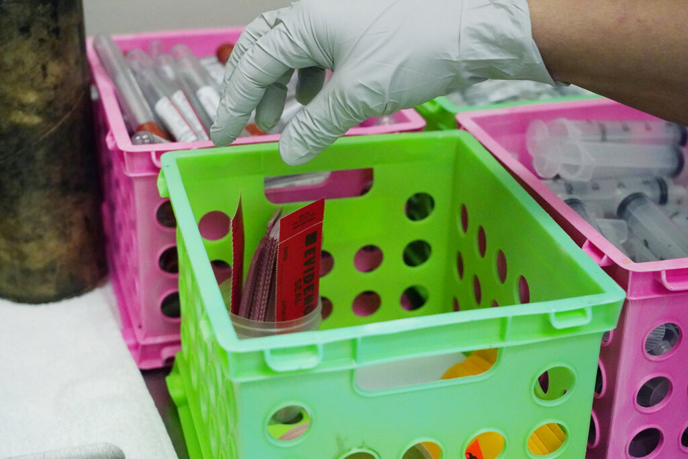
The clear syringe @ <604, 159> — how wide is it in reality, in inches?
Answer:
My estimate is 1.1 in.
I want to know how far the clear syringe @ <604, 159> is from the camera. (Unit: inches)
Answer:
38.4 in from the camera.
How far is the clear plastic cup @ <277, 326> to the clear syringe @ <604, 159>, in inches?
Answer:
~12.2 in
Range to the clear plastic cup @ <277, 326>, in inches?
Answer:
Estimated at 34.1 in.
